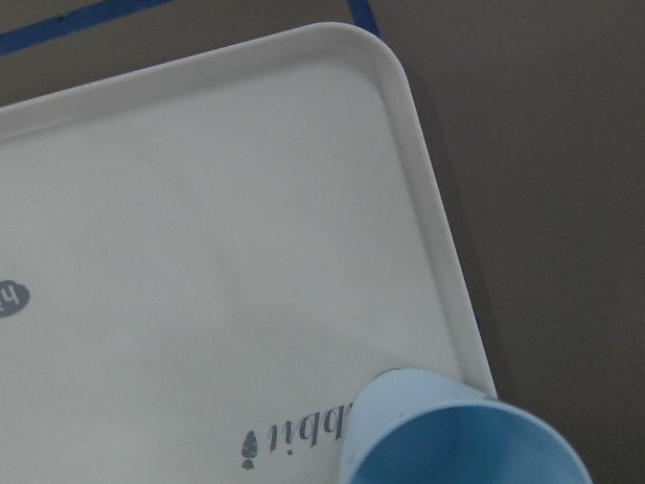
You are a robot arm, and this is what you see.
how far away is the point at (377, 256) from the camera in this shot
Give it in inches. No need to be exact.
Depth: 9 in.

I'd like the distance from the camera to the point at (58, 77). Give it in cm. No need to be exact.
About 22 cm.

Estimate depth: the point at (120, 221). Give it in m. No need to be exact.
The camera is 0.22 m from the point at (120, 221).

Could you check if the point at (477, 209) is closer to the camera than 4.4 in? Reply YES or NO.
NO.

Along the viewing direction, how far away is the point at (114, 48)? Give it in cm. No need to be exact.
Roughly 23 cm.

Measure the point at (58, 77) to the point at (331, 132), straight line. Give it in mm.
Looks like 130 mm.

